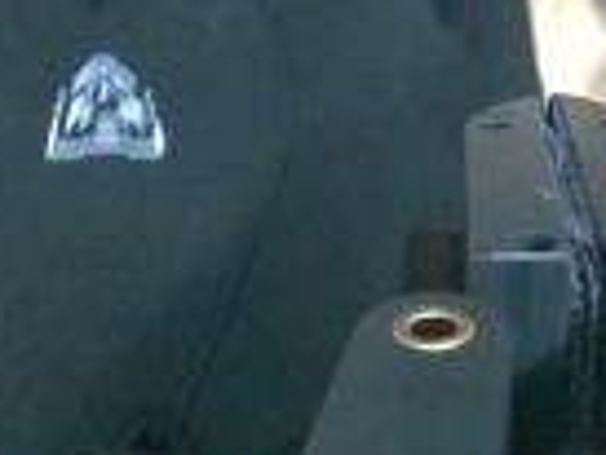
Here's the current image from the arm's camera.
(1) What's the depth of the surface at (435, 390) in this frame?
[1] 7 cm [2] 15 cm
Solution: 1
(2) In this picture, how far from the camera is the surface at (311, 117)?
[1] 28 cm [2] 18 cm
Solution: 2
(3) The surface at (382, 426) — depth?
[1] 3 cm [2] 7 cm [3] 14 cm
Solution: 2
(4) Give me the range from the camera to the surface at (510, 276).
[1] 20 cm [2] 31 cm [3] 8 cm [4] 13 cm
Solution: 3
